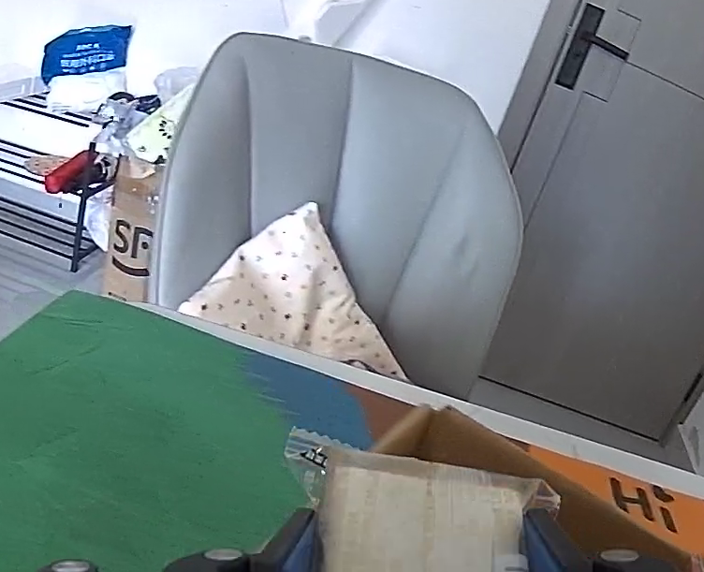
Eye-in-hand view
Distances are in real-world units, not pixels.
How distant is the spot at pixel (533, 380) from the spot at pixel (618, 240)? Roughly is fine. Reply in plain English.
The distance separating the spot at pixel (618, 240) and the spot at pixel (533, 380) is roughly 0.5 m.
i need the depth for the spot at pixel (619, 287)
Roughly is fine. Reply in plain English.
The distance from the camera to the spot at pixel (619, 287) is 1.9 m.
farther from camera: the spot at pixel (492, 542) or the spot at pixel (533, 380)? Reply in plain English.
Out of the spot at pixel (492, 542) and the spot at pixel (533, 380), the one further from the camera is the spot at pixel (533, 380).
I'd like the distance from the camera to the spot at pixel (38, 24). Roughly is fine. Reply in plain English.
The spot at pixel (38, 24) sits 1.8 m from the camera.
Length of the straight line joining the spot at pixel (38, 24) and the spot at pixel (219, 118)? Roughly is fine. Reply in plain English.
The estimated distance from the spot at pixel (219, 118) to the spot at pixel (38, 24) is 1.5 m.
